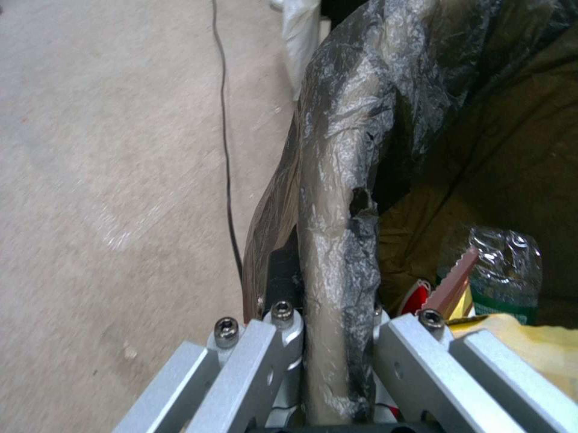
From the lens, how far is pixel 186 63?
3.112 ft

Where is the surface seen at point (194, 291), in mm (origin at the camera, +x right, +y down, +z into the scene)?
(-182, 104, 571)

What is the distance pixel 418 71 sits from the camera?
0.14 meters

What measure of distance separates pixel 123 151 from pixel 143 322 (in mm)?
372

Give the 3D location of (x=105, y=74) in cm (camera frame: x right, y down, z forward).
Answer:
(-56.1, -33.7, 89.3)

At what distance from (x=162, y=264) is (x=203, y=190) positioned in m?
0.17

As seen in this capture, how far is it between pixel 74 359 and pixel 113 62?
731 mm

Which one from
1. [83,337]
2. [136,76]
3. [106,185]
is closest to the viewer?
[83,337]

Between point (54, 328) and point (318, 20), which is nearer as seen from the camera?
point (54, 328)

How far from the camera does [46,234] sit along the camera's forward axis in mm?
608

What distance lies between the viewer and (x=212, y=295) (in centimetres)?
56.9

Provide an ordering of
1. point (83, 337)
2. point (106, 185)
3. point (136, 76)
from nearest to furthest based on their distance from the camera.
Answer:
point (83, 337) → point (106, 185) → point (136, 76)

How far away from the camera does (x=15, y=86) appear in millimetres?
836

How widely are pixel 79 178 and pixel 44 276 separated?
0.20m

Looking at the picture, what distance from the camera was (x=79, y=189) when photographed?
26.49 inches

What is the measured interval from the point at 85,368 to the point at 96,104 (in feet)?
1.91

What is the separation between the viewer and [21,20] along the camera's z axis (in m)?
1.01

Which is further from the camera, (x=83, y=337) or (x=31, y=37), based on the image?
(x=31, y=37)

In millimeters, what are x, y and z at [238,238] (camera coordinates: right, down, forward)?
(-106, 30, 636)

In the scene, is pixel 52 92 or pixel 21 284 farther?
pixel 52 92

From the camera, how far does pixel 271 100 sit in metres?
0.87

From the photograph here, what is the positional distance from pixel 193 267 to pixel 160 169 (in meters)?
0.24

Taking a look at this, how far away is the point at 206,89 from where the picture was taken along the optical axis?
88.8 centimetres
